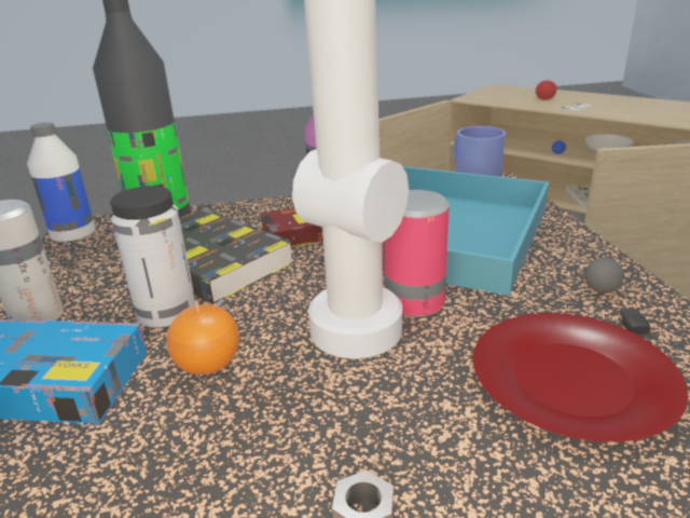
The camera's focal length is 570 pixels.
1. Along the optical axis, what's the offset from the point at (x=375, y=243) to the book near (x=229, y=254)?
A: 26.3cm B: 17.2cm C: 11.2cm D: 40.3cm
B
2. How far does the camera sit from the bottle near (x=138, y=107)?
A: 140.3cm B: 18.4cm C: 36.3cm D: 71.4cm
D
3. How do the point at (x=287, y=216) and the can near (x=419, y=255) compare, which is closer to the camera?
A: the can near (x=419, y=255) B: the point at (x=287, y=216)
A
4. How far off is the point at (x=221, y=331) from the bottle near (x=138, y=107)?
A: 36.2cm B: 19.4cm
A
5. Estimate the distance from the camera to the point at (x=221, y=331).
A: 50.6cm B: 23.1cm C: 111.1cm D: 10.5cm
A
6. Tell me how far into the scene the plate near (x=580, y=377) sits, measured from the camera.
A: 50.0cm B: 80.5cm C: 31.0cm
A
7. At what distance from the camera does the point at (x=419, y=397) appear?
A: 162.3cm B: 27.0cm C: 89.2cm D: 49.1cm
D
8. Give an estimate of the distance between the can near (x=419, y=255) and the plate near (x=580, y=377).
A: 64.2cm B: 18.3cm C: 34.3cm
B
